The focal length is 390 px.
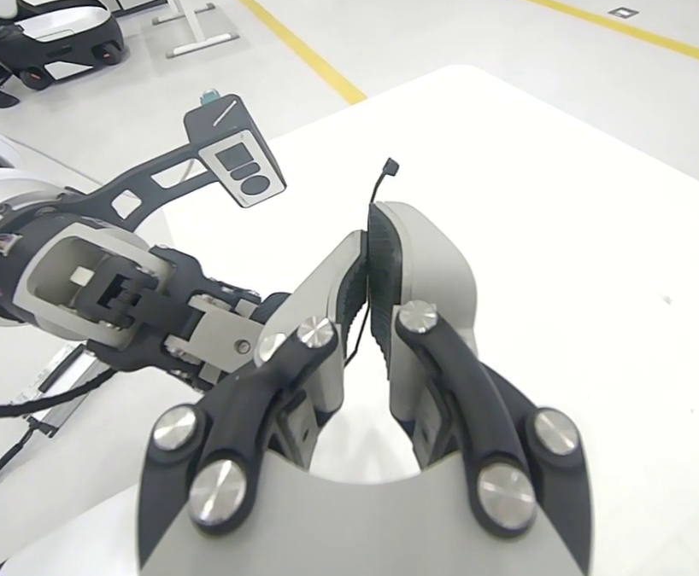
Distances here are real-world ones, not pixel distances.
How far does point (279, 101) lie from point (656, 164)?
74.19 inches

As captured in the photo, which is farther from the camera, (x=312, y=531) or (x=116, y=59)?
(x=116, y=59)

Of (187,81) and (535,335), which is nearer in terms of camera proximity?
(535,335)

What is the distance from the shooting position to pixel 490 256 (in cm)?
42.8

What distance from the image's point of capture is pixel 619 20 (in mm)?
1866

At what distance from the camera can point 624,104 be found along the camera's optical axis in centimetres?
151.6

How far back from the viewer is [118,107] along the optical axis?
2.135 meters

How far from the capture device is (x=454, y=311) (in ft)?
0.319

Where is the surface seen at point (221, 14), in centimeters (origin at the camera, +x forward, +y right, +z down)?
(272.8, -101.6, -217.0)

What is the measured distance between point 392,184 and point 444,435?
18.49 inches

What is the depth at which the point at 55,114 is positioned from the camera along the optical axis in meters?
2.188

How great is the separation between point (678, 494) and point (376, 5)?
305.9 centimetres

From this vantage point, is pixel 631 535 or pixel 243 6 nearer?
pixel 631 535

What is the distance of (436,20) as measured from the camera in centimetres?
218.6

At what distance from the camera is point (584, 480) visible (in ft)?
0.218

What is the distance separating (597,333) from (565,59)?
2066mm

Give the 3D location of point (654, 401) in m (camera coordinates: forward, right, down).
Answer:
(0.329, 0.258, 0.092)
